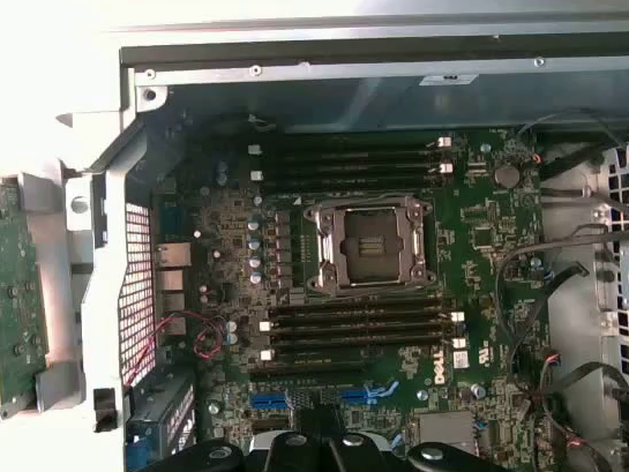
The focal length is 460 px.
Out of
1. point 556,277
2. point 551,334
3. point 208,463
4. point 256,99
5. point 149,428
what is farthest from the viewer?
point 551,334

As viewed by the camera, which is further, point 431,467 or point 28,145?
point 28,145

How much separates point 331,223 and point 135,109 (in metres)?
0.186

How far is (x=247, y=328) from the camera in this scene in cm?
35.7

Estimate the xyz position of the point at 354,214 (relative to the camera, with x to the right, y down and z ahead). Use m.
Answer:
(0.032, -0.017, 0.363)

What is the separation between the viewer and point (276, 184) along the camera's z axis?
0.359m

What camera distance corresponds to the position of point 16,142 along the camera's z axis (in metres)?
0.365

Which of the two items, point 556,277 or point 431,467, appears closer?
point 431,467

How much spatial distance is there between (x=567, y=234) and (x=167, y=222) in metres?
0.328

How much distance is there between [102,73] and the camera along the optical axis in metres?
0.206

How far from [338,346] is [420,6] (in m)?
0.295

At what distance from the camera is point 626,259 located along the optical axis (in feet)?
1.012

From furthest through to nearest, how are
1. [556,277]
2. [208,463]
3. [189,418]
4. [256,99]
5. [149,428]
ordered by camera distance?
[556,277] > [189,418] > [256,99] > [149,428] > [208,463]

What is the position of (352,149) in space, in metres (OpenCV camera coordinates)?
(0.030, -0.069, 0.365)

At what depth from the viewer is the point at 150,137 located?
233 mm

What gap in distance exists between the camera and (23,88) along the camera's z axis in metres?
0.368

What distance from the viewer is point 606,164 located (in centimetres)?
39.2

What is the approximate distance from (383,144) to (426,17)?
123 millimetres

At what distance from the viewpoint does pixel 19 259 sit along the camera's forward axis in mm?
318

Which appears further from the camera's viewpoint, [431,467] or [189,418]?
[189,418]

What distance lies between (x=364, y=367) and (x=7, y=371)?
254 mm

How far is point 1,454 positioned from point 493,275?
1.397 feet

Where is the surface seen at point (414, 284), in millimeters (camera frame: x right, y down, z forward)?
(79, 38, 365)
